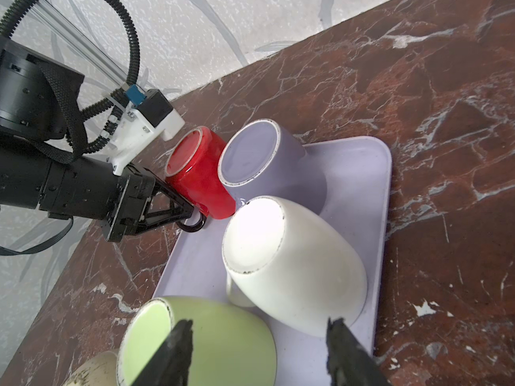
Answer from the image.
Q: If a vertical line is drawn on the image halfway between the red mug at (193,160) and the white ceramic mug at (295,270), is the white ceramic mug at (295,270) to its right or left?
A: right
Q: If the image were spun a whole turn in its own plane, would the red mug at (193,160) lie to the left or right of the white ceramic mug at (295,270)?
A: left
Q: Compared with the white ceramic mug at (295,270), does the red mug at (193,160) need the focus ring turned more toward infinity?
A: yes
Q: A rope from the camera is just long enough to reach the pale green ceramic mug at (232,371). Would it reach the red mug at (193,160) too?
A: no
